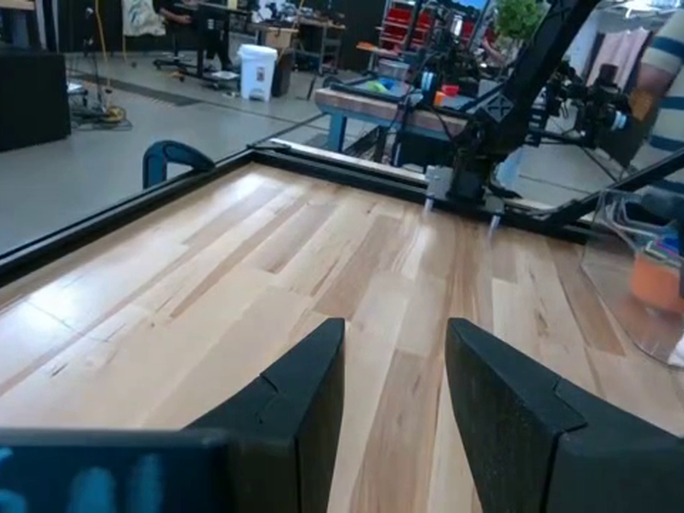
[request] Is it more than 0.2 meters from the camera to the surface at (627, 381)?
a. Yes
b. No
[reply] a
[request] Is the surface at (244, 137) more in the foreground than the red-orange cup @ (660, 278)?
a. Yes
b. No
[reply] b
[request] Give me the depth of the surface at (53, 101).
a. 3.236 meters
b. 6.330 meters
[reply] a
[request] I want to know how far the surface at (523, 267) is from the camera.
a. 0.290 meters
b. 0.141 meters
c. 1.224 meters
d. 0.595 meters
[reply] d
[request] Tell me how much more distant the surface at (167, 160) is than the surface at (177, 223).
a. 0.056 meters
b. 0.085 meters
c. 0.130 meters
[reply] c
